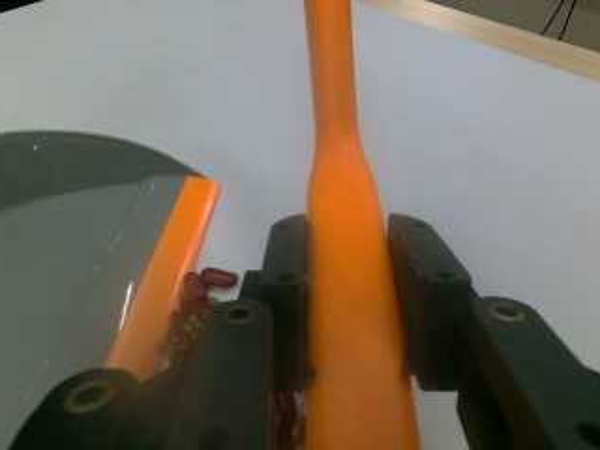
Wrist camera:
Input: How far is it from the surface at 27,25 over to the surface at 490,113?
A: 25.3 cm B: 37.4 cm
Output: B
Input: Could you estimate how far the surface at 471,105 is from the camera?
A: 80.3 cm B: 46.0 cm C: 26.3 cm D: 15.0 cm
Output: C
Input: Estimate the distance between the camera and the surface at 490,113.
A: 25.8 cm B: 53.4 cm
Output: A
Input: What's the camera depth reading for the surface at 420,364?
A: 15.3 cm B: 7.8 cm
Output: B
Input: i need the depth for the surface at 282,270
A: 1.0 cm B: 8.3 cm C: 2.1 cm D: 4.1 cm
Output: B
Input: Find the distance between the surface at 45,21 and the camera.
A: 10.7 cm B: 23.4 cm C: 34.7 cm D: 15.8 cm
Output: C
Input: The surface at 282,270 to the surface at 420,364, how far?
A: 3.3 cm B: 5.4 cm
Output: A
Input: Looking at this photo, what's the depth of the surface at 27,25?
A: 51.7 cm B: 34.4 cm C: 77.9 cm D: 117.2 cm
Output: B
